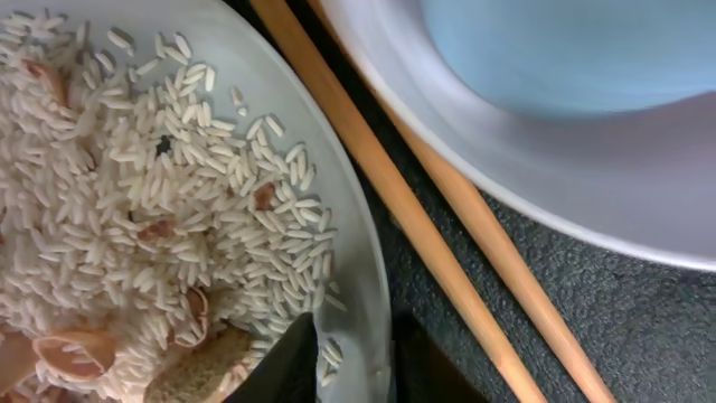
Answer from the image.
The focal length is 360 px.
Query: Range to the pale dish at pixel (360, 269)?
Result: Approximately 9.7 cm.
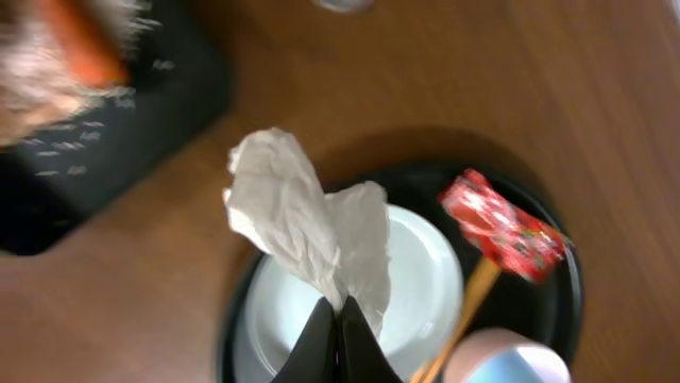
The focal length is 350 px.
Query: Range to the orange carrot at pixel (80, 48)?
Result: Approximately 20.5 cm.
